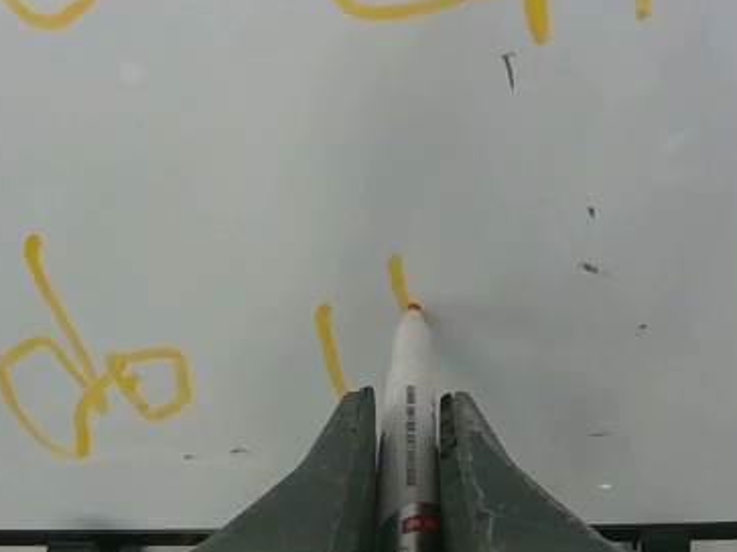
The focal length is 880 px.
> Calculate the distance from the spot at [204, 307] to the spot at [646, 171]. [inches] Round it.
4in.
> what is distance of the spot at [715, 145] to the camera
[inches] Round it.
7in.
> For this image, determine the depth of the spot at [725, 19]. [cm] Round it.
18cm.
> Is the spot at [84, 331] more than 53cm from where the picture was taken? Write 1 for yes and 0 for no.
0
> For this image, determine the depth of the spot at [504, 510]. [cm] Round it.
9cm.
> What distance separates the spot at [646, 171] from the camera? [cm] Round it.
19cm.
